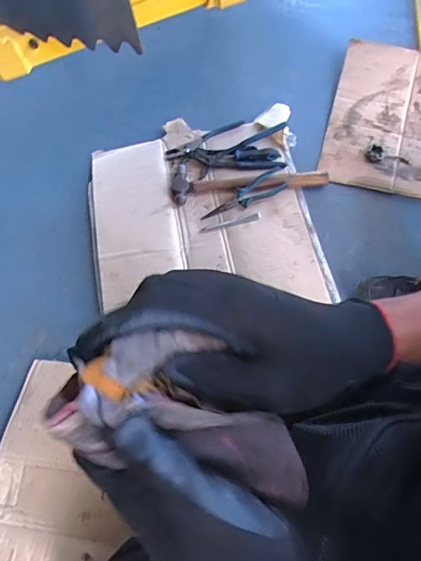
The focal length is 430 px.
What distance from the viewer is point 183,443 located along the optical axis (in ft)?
0.770

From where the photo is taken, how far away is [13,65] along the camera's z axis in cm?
67.1

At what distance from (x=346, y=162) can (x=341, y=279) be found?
0.294 meters

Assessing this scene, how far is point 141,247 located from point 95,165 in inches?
10.11

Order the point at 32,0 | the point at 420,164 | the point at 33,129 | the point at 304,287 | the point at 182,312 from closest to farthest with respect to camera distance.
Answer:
the point at 182,312 < the point at 32,0 < the point at 304,287 < the point at 420,164 < the point at 33,129

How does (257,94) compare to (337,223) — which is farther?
(257,94)

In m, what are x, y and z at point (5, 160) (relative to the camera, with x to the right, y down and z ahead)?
(-0.506, -0.298, 1.074)

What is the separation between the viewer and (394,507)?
1.110 feet

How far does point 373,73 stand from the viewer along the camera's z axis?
1047 millimetres

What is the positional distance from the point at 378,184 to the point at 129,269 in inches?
22.87

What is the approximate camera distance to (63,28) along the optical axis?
594 mm

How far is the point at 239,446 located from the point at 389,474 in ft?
0.578

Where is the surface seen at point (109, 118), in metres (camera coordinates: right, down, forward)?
(-0.259, -0.417, 1.100)

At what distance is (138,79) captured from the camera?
1088mm

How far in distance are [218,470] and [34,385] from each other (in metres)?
0.665

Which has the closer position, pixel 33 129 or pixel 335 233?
pixel 335 233

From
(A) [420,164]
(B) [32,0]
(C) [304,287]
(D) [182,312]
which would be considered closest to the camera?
(D) [182,312]

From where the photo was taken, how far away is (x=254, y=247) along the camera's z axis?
896 mm

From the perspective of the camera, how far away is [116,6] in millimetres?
541

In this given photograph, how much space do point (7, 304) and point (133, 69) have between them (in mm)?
647

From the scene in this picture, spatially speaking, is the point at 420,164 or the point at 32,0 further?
the point at 420,164

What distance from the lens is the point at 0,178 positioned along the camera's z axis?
1069 mm

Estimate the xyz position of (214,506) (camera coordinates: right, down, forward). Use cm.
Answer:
(0.2, 10.9, 21.3)
